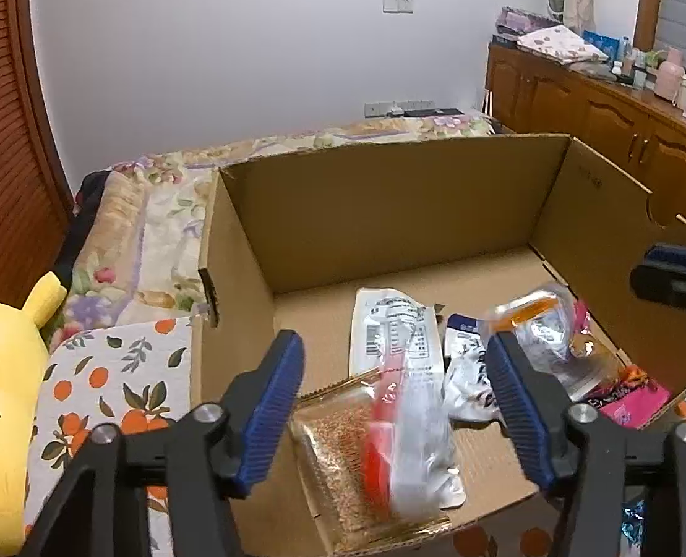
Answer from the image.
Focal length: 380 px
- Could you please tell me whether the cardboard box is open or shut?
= The cardboard box is open at the top.
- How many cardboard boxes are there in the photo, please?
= One cardboard box.
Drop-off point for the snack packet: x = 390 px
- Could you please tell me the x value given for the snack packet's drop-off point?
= 390 px
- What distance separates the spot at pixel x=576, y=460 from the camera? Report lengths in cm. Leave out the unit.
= 6.1
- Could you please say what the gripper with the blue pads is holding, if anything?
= It doesn't appear to be holding anything.
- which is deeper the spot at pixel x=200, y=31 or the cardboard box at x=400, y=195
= spot at pixel x=200, y=31
